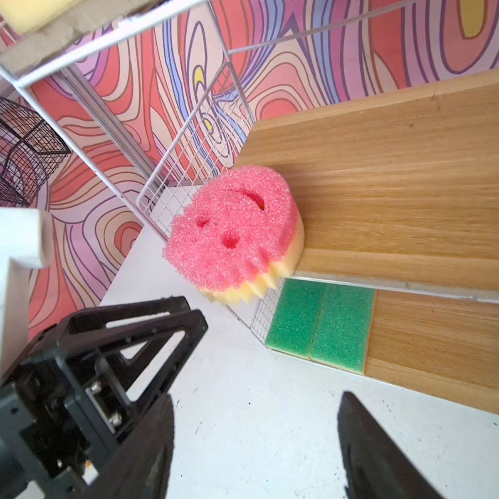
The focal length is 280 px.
1. the pink smiley sponge how wide
No need to be exact.
Just about 0.10 m.
